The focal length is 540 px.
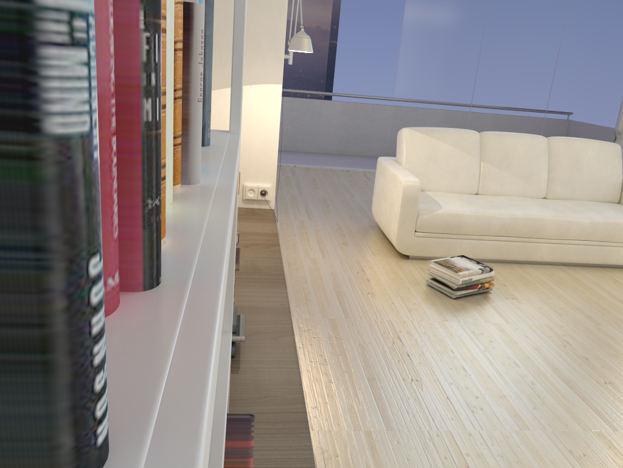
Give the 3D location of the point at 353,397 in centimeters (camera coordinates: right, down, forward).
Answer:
(17, 65, 215)

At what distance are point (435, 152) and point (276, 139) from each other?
1.24m

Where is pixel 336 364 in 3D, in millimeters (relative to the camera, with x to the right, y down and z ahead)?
(108, 574, 2374)

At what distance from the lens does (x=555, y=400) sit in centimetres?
225

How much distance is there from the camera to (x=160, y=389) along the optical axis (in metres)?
0.26

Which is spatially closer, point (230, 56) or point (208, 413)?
point (208, 413)

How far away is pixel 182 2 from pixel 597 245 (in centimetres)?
401

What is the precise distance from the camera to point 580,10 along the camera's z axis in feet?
21.3

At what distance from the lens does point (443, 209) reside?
372 centimetres

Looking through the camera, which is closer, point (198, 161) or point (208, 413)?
point (208, 413)

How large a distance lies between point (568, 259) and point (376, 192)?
1489 millimetres

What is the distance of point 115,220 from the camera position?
1.04 feet

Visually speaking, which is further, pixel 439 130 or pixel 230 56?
pixel 439 130

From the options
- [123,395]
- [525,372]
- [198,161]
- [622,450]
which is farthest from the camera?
[525,372]

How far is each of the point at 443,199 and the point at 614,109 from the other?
4.38m

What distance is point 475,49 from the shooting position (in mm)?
6493

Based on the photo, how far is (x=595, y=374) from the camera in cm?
248

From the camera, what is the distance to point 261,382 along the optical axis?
75.1 inches

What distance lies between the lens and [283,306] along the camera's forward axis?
8.25 feet

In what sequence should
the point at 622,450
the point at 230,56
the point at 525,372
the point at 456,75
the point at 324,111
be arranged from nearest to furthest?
the point at 622,450 < the point at 525,372 < the point at 230,56 < the point at 456,75 < the point at 324,111

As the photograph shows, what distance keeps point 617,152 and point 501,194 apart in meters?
1.06

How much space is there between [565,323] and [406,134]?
1.86 m

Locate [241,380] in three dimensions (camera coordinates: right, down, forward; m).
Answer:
(-0.25, 0.52, 1.91)
